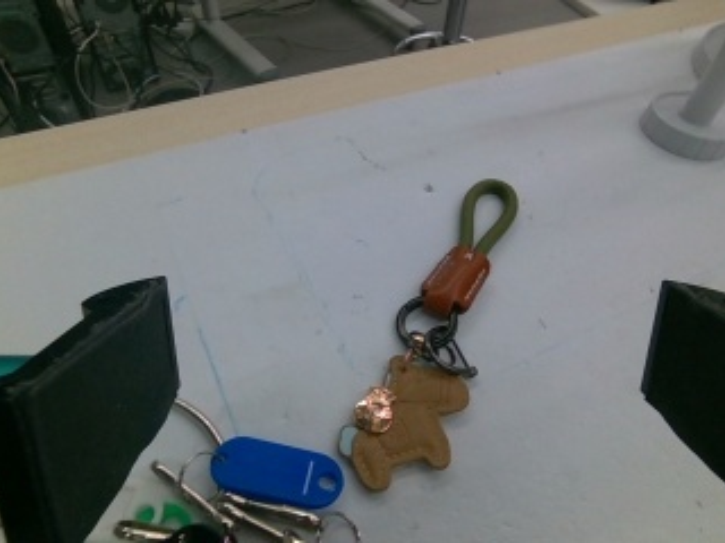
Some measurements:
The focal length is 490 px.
Measured across, the blue tag at (270, 471) comes to 0.019 m.
Given the orange tag at (451, 286) and the blue tag at (270, 471), the farther one from the lens is the orange tag.
Measured across, the orange tag at (451, 286) comes to 0.022 m.
The longest measurement of the blue tag at (270, 471) is around 0.046 m.
The camera sees the keychain at (395, 435) at a depth of 0.187 m.
